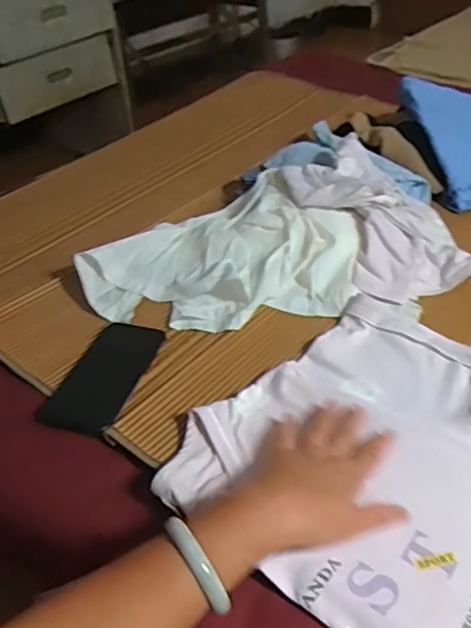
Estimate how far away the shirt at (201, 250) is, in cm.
77.2
